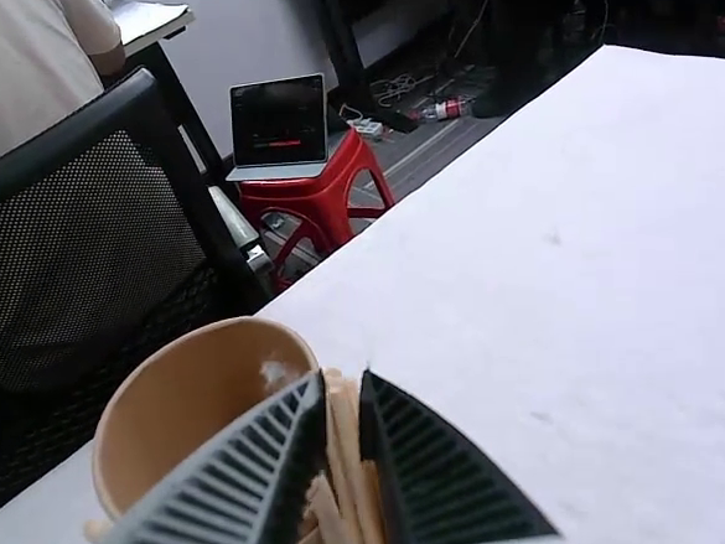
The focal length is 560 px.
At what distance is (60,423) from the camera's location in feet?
1.975

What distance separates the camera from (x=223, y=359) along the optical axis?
0.693 feet

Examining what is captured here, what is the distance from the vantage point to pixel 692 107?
0.476 meters

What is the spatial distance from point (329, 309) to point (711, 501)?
26.3 cm

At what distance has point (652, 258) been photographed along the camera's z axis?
0.382 metres

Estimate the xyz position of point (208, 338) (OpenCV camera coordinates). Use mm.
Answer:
(-57, 25, 206)

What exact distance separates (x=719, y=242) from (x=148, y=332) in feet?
1.845

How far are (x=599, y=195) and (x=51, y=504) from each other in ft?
1.499

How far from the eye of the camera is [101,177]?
1.686 feet

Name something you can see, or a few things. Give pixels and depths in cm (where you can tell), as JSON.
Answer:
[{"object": "open dark laptop", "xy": [280, 123]}, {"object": "dark upright post", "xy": [333, 34], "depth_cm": 199.6}, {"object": "black mesh-backed chair", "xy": [73, 244]}, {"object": "red plastic stool", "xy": [321, 197], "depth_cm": 117.6}, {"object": "grey floor", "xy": [439, 157]}, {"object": "pale grey wall", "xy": [228, 34], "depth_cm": 184.7}]

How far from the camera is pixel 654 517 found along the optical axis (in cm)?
27.0

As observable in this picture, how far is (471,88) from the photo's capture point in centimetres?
203.2

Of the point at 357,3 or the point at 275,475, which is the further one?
the point at 357,3

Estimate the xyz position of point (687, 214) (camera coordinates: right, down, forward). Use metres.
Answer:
(0.226, -0.040, 0.401)

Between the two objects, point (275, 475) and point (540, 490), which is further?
point (540, 490)

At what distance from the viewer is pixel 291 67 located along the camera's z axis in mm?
2029

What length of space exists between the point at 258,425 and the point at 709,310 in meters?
0.324

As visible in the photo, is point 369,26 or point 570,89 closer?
point 570,89
